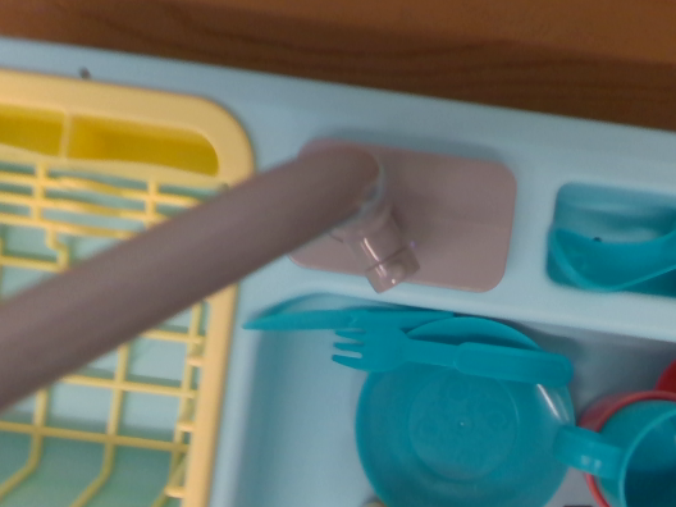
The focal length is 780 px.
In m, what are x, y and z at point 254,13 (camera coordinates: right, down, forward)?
(-0.043, -0.125, 0.410)

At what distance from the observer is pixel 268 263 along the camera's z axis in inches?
5.96

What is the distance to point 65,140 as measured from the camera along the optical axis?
0.30m

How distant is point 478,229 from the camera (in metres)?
0.29

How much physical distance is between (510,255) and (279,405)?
0.13 m

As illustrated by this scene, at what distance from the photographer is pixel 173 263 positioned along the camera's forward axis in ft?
0.46

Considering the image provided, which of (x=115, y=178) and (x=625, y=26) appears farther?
(x=625, y=26)

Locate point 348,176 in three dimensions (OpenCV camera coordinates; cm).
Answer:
(0.2, -1.7, 17.0)

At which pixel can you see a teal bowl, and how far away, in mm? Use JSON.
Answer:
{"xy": [464, 437], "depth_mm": 359}

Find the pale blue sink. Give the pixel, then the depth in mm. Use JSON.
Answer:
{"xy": [296, 456], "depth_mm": 363}

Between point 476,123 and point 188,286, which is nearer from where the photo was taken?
point 188,286

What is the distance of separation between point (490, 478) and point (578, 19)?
0.24 m

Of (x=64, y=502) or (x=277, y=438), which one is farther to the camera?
(x=277, y=438)

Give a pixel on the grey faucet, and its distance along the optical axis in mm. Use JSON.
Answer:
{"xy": [163, 283], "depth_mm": 137}

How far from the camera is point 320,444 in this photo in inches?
14.27

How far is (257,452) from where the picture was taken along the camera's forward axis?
341 millimetres

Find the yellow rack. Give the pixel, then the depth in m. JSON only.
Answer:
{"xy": [113, 384], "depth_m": 0.360}

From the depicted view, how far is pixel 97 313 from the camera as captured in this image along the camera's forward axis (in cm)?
13.2

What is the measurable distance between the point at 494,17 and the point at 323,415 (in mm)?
221

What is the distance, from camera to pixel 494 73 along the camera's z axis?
408 mm

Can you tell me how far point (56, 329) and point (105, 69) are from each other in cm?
20.6
